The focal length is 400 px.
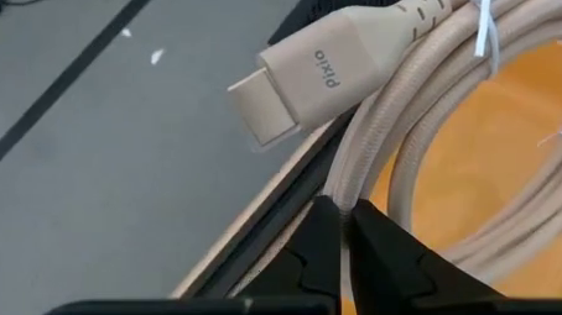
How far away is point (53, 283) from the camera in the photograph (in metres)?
1.282

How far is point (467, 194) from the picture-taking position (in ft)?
0.795

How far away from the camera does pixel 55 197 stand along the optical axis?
1361 mm

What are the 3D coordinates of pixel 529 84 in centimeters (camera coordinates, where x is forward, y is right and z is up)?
(24.1, 15.7, 4.6)

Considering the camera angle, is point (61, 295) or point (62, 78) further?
point (62, 78)

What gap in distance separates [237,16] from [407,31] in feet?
4.436

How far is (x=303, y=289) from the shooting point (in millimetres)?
61

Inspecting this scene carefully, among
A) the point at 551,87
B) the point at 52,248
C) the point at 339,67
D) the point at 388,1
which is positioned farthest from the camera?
the point at 52,248

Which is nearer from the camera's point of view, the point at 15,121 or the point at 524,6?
the point at 524,6

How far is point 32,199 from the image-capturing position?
138.4 cm

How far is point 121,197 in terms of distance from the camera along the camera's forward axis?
129.5 centimetres

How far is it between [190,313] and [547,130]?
0.870ft

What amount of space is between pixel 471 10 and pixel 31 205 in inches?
61.76

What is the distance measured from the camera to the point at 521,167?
23.5cm

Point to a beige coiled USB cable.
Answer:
(485, 101)

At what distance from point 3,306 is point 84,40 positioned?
3.063 feet

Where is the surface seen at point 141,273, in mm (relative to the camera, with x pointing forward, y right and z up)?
(1214, -408, -342)

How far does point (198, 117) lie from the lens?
129.2 cm
